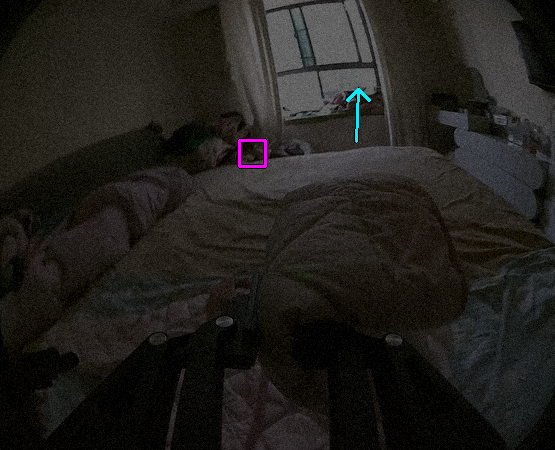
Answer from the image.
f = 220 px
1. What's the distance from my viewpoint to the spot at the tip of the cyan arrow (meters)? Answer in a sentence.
The depth of the spot at the tip of the cyan arrow is 2.11 m.
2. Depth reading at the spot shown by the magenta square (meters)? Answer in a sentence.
In camera coordinates, the spot shown by the magenta square has a depth of 2.08 m.
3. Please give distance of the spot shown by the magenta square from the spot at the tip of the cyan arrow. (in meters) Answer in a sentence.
In the real scene, the spot shown by the magenta square and the spot at the tip of the cyan arrow are separated by 1.53 m, point to point.
